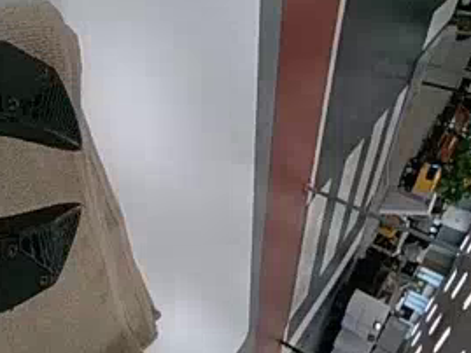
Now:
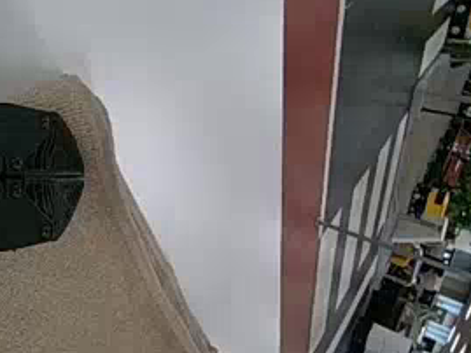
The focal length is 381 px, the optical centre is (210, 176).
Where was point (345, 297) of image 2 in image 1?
[330, 264]
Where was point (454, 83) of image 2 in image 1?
[458, 57]
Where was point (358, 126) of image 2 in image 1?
[355, 95]
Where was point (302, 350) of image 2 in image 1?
[283, 310]
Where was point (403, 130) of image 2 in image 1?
[401, 102]
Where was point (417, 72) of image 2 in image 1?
[422, 43]
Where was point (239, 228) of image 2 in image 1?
[209, 166]
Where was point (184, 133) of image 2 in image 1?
[152, 62]
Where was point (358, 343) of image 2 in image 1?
[338, 307]
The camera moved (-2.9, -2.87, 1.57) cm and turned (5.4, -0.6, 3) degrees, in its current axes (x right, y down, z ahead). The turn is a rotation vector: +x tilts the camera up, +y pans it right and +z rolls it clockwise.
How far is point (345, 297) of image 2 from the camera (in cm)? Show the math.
Match in image 1: (330, 264)
Lens distortion: small
Corrected for the turn = (330, 264) rotated by (-5.4, 0.6, -3) degrees = (343, 296)
Parallax in x = 343 - 345 = -2 px, too small to triangulate
Depth ~ 576.4 cm
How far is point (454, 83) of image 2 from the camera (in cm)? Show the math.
Match in image 1: (458, 57)
Lens distortion: small
Corrected for the turn = (458, 57) rotated by (-5.4, 0.6, -3) degrees = (452, 82)
Parallax in x = 452 - 454 = -2 px, too small to triangulate
Depth ~ 795.6 cm
